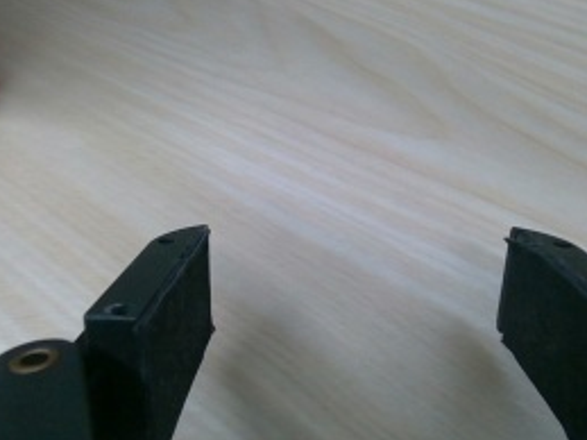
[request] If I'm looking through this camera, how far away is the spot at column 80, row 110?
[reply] 15.4 centimetres.
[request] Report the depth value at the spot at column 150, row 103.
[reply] 15.3 centimetres.
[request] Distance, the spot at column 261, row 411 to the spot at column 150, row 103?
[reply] 9.8 centimetres.
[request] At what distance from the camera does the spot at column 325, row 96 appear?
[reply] 15.1 centimetres.
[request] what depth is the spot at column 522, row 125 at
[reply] 14.2 centimetres.
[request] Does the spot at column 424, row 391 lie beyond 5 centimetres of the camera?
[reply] Yes.
